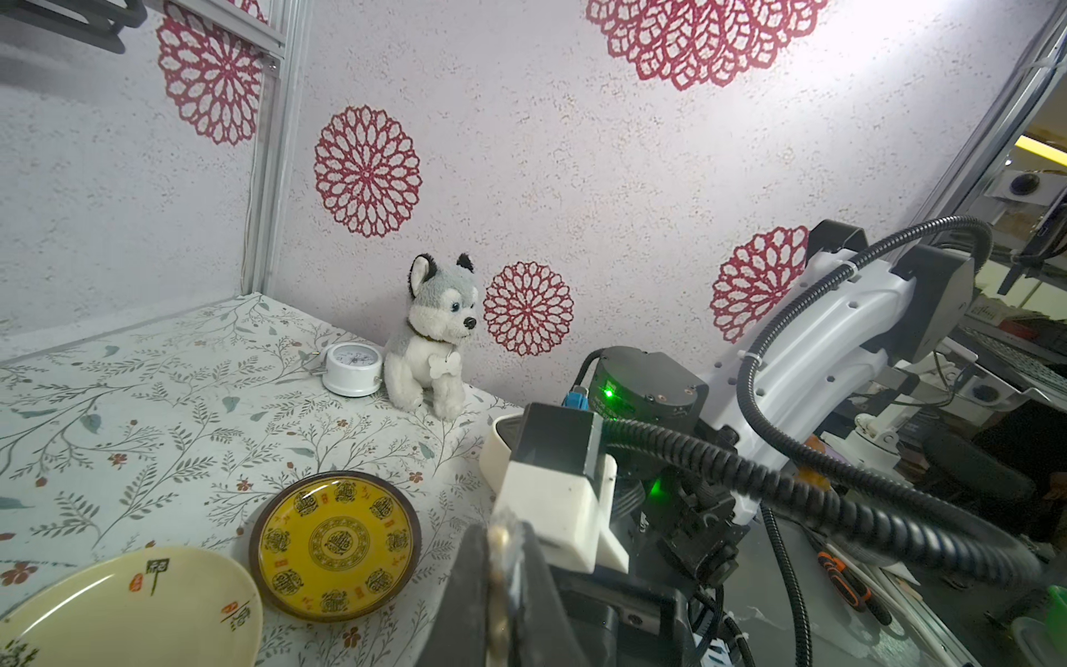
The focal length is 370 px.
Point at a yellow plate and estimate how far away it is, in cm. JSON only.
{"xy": [335, 536], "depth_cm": 37.2}
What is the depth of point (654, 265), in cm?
64.4
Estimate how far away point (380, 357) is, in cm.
59.2
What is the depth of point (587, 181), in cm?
62.3
